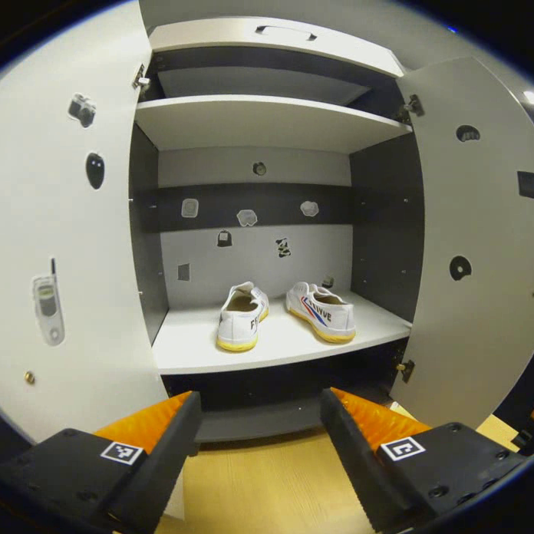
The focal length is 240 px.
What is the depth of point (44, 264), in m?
0.11
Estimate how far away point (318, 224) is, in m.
0.58
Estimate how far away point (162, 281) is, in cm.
51.0
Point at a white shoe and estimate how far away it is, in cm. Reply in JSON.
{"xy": [234, 321], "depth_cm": 37.4}
